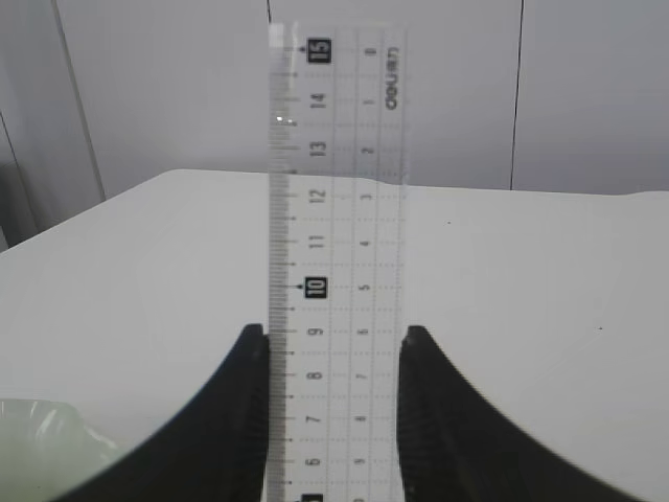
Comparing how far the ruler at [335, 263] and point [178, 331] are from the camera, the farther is point [178, 331].
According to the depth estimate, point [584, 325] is 442 millimeters from the camera.
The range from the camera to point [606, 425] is 343 millimeters.
